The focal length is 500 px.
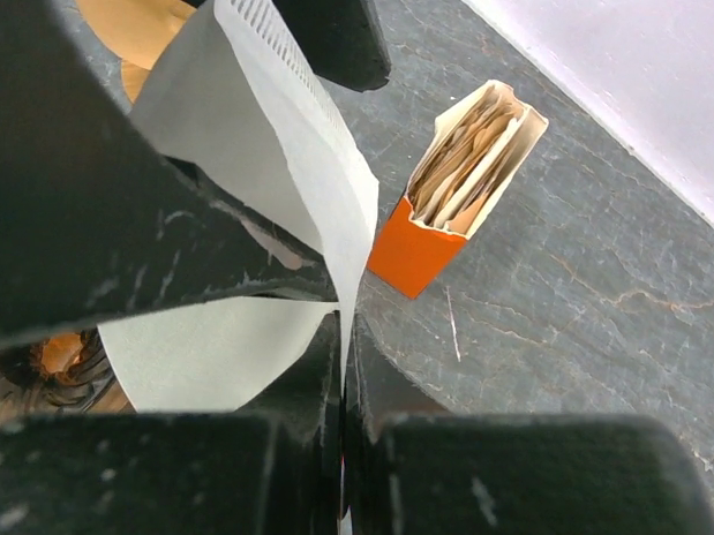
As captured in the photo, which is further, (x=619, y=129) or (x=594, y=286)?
(x=619, y=129)

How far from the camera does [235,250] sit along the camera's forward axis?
6.8cm

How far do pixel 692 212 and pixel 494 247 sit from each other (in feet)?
0.82

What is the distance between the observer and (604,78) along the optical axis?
56.5 centimetres

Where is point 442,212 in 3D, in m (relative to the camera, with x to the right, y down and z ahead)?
(0.059, -0.038, 0.345)

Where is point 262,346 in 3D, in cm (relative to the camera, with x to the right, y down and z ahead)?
(-2.4, 2.0, 12.8)

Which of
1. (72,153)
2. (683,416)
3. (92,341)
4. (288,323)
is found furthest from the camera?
(683,416)

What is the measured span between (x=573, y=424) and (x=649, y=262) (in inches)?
22.02

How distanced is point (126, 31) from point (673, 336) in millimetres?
522

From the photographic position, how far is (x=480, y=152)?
37.3 centimetres

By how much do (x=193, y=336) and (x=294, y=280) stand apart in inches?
1.93

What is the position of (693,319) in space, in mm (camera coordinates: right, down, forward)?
(337, 52, 499)

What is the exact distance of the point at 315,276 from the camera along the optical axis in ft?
0.33

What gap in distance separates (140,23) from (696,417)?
1.781ft

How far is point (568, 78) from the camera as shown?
58.4 centimetres

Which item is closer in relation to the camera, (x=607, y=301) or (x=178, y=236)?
(x=178, y=236)

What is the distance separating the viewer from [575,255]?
49.8 cm

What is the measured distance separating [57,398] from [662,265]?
0.54 metres

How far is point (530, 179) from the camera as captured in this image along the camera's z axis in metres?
0.52

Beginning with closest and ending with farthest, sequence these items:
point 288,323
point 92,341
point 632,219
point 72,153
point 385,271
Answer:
point 72,153 < point 288,323 < point 92,341 < point 385,271 < point 632,219

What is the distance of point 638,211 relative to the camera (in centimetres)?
53.6

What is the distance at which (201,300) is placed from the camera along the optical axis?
0.06m
